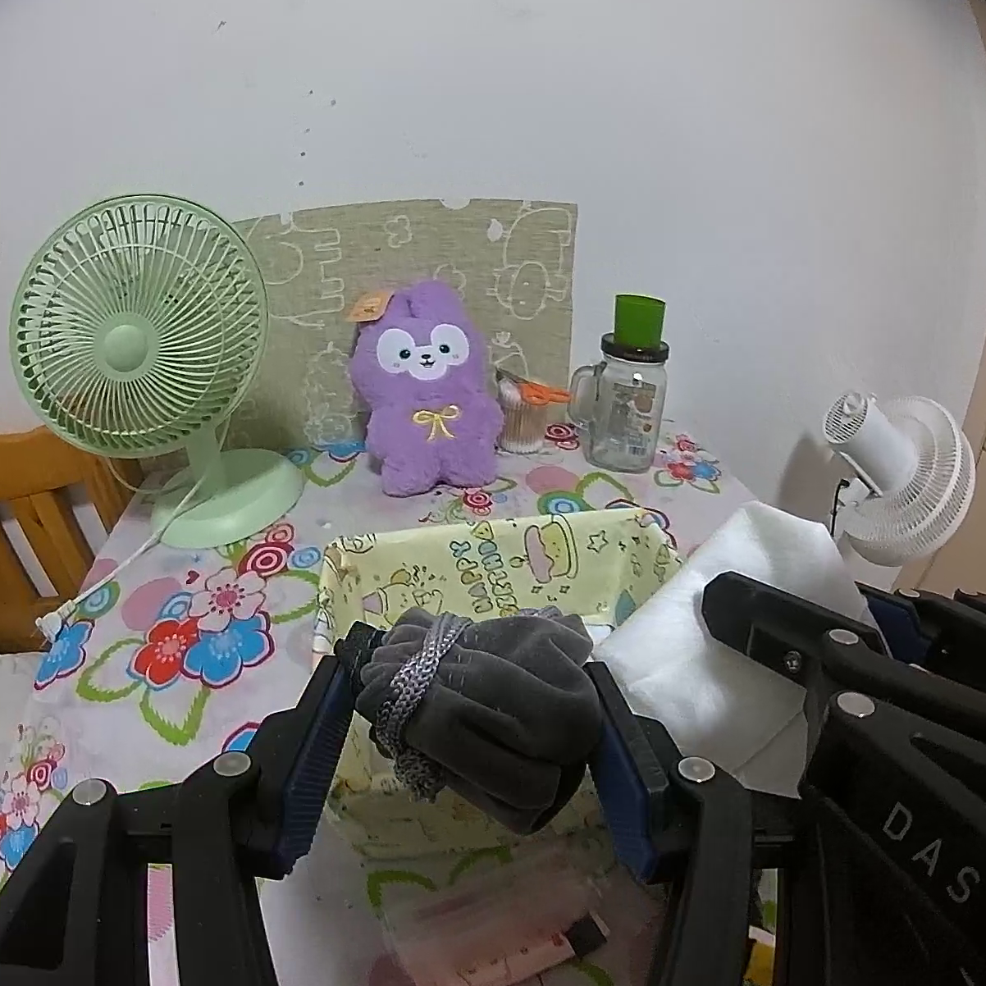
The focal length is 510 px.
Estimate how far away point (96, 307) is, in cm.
25.8
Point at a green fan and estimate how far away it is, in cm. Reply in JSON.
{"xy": [141, 306], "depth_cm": 27.1}
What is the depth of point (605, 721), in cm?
9.3
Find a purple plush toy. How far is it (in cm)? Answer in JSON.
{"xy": [419, 362], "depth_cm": 46.4}
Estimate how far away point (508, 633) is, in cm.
11.3
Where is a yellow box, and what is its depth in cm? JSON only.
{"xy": [597, 565], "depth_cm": 31.2}
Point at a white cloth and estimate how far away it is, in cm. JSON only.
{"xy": [729, 709], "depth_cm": 12.3}
